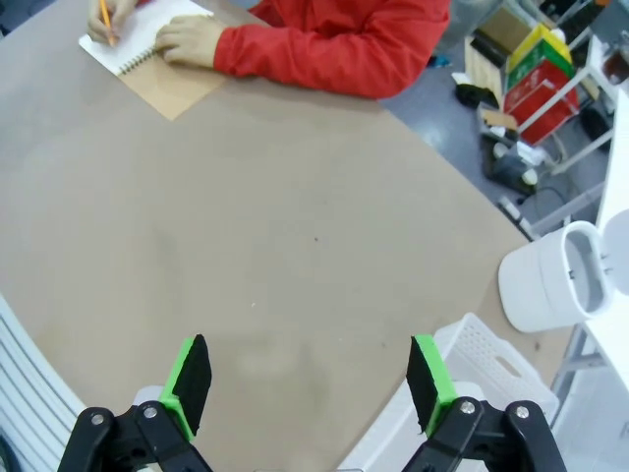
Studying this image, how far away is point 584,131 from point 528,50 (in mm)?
990

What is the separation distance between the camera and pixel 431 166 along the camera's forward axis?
52.5 centimetres

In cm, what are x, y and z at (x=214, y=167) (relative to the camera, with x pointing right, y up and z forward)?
(-13.0, 9.9, 44.2)

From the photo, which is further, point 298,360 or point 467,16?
point 467,16

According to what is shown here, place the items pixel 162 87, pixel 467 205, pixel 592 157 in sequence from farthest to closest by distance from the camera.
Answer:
pixel 592 157 > pixel 467 205 > pixel 162 87

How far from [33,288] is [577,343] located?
2.27m

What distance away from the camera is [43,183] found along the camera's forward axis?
37.9 centimetres

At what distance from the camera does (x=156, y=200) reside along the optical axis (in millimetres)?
412

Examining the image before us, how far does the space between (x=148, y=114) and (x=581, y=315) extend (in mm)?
637

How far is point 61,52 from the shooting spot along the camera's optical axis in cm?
44.2

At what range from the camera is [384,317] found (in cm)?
43.4

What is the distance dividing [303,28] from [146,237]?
0.47 meters

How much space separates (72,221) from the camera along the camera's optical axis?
377 millimetres

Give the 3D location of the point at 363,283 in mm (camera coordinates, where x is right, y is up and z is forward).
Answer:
(60, -50, 441)

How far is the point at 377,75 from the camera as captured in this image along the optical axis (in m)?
0.48

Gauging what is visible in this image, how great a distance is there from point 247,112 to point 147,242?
0.23 meters

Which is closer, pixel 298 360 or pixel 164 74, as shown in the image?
pixel 298 360

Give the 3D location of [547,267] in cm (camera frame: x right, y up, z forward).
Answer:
(29.8, -3.1, 38.7)

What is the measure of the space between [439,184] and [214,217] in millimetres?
333

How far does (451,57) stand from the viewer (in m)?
2.00

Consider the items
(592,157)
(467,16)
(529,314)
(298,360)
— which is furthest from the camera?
(592,157)

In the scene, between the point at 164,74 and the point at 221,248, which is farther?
the point at 164,74

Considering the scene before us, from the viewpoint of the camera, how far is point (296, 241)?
43.7cm
